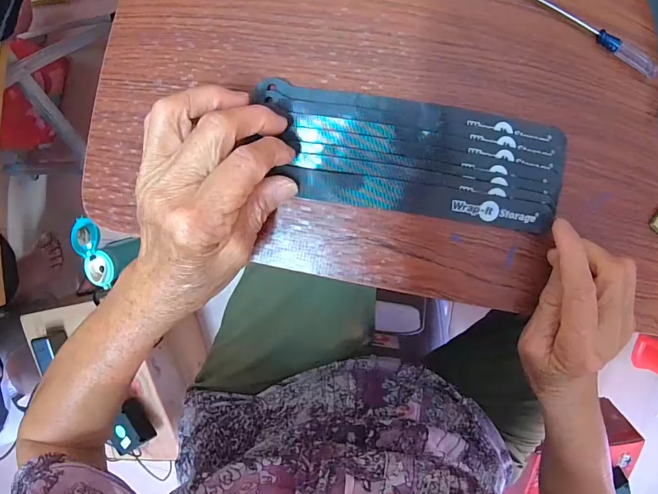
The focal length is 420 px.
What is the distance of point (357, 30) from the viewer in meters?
0.24

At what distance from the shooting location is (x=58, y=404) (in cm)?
24.4

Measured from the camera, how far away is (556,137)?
0.771ft

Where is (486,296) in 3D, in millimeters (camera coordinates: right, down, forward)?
(103, 32, 262)

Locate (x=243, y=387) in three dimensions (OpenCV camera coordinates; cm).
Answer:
(-7.8, 12.9, 36.7)

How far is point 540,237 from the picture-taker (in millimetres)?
249

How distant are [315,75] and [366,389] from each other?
0.806 feet

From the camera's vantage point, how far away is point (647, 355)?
2.425 ft

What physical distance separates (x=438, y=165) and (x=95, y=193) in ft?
0.77

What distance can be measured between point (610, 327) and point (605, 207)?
0.289ft

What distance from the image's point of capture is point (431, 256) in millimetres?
262

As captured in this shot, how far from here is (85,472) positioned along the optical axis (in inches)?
8.87

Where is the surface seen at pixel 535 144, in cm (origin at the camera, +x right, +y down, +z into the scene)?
(13.0, -6.4, 23.8)

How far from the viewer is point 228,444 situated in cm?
33.0

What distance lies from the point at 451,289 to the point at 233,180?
0.15 metres

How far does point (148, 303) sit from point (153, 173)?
0.248 feet

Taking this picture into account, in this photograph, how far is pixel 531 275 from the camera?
25.3 centimetres
